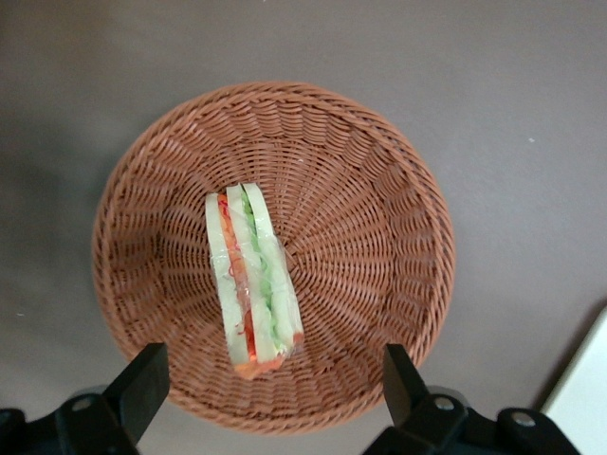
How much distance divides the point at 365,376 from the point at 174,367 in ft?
0.558

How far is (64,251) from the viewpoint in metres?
0.351

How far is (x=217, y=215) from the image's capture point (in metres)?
0.292

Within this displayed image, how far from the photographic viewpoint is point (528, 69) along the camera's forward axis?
32.1 centimetres

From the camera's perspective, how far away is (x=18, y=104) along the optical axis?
330 millimetres

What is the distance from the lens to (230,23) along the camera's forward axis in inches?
12.51

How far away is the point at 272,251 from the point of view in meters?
0.274

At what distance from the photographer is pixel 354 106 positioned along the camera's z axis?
273 millimetres

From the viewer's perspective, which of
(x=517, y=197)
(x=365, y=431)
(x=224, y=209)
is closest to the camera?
(x=224, y=209)

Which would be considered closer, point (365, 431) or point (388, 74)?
point (388, 74)

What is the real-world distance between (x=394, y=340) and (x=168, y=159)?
246mm

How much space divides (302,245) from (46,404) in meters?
0.313

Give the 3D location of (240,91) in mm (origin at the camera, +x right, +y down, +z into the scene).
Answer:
(-49, -105, 274)

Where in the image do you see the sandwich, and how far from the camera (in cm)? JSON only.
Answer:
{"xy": [249, 284], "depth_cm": 25.7}

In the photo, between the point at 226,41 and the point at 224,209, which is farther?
the point at 226,41

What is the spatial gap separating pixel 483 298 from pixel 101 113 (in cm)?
39.5

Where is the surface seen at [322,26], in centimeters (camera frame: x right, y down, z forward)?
(1.5, -17.9, 31.7)

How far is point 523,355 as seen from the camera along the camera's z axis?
1.189 ft

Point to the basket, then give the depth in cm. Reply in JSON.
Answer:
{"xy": [379, 190], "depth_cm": 32.3}
